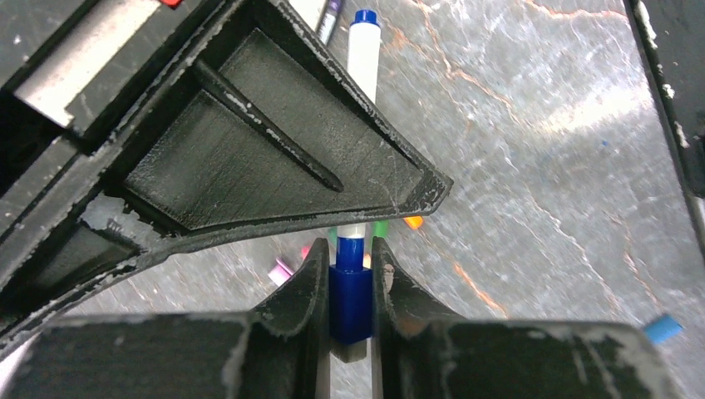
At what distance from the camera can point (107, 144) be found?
2.80 inches

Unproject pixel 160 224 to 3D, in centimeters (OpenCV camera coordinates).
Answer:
(-4.8, 0.6, 8.6)

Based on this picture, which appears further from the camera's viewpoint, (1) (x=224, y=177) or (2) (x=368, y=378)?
(2) (x=368, y=378)

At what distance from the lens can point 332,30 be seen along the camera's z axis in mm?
273

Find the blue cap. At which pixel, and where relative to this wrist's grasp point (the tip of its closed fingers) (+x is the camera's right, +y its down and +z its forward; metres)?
(349, 300), offset (-0.001, 0.014, -0.034)

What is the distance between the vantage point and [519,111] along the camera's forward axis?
0.258 m

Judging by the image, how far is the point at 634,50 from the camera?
0.754 ft

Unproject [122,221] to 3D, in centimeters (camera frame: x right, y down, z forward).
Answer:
(-5.3, 0.5, 8.1)

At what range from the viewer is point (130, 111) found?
0.072m

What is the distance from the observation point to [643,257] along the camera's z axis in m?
0.265

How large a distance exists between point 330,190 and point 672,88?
0.833 feet

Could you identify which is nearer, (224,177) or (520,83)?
(224,177)

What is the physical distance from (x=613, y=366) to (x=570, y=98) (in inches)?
10.33

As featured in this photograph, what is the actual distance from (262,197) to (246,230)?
0.010m

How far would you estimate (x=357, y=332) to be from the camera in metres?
0.117

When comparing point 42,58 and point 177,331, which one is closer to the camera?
point 177,331

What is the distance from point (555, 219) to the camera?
0.273 metres
